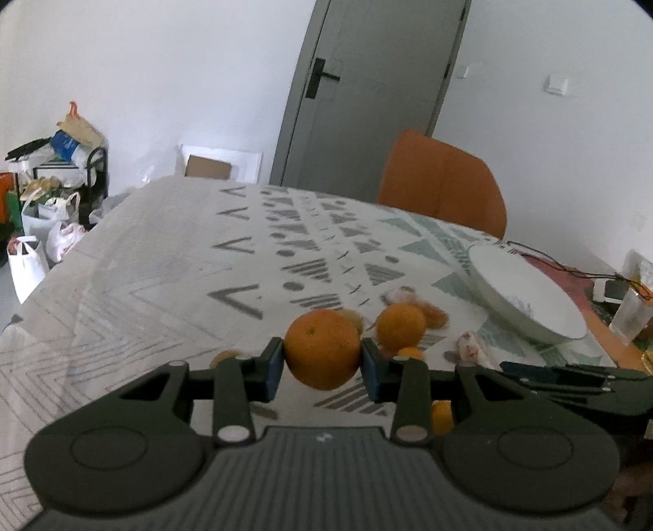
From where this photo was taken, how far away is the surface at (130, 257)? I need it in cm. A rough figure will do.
The surface at (130, 257) sits 24 centimetres from the camera.
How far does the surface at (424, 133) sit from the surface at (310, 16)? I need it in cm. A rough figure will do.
The segment joining the surface at (310, 16) and the surface at (424, 133) has a length of 97 centimetres.
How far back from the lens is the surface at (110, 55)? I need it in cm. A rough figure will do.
The surface at (110, 55) is at a depth of 101 centimetres.
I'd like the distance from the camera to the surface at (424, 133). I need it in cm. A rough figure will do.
In this image, the depth of the surface at (424, 133) is roughly 164 centimetres.
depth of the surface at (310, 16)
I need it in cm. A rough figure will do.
As far as I can tell, the surface at (310, 16) is 116 centimetres from the camera.
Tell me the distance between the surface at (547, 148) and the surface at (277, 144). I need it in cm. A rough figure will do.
A string stretched from the surface at (547, 148) to the surface at (277, 144) would measure 132 centimetres.
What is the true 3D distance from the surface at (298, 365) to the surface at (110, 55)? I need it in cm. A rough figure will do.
The distance of the surface at (298, 365) from the surface at (110, 55) is about 189 centimetres.
